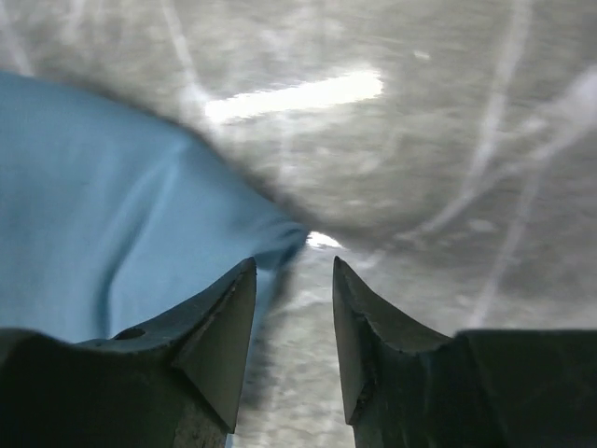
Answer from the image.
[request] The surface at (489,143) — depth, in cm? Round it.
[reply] 13 centimetres
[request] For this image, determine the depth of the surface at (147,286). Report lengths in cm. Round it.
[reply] 18 centimetres
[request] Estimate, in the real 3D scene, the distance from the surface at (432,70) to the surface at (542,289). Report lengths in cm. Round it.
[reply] 9 centimetres
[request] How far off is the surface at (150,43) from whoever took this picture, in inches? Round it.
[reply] 7 inches
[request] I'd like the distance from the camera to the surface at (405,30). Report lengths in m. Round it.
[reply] 0.13 metres
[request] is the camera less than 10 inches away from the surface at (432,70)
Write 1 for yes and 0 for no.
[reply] 1
